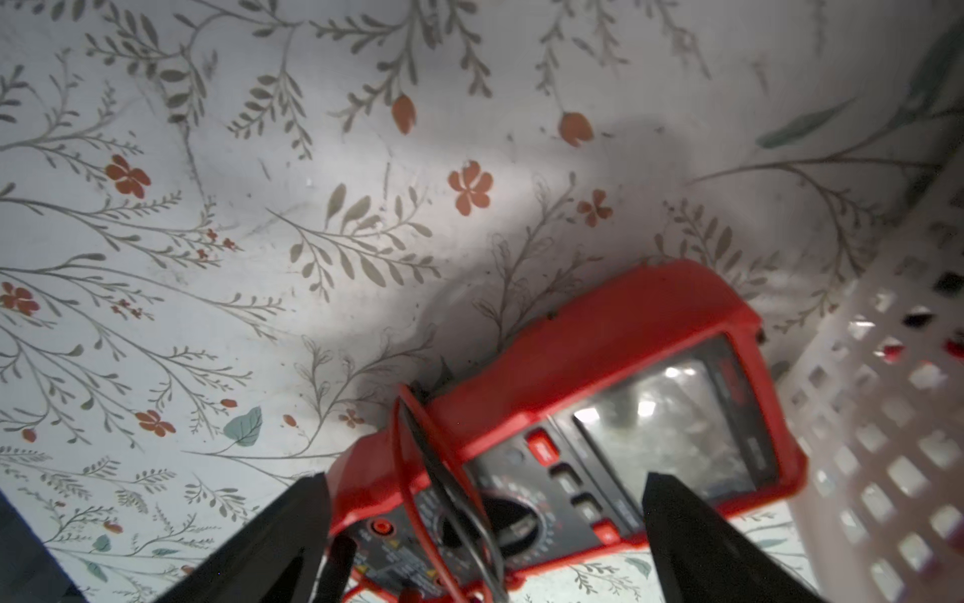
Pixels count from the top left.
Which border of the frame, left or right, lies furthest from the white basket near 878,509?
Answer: left
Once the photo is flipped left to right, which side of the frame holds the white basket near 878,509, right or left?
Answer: left
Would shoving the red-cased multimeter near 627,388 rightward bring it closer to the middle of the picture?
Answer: no
